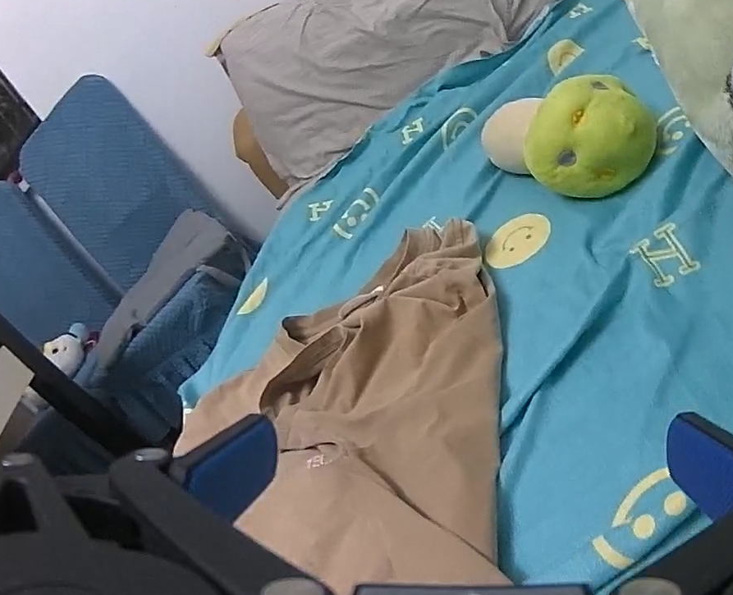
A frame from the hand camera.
Query: Give the pixel coordinates of the bed.
Result: (595, 291)
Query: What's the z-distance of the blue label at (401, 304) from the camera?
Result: not in view
